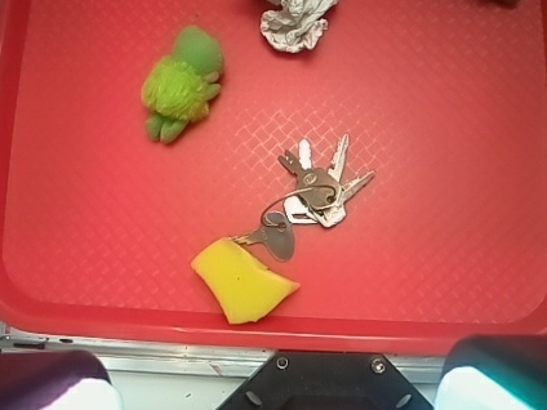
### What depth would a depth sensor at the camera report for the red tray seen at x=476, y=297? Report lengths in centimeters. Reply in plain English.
29 centimeters, roughly.

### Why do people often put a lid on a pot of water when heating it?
A lid keeps heat in, so the water boils sooner.

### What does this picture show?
It shows a red tray seen from above, holding a bunch of keys, a small fuzzy green toy, a yellow piece of something and some crumpled paper-like material.

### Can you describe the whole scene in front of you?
I'm looking down at a red tray with a textured surface. A bunch of keys lies near the middle, with a yellow piece just below it, a green fuzzy toy at the upper left and a crumpled whitish item at the top. Parts of a gripper are visible along the bottom edge.

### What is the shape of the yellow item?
An irregular shape with four sides

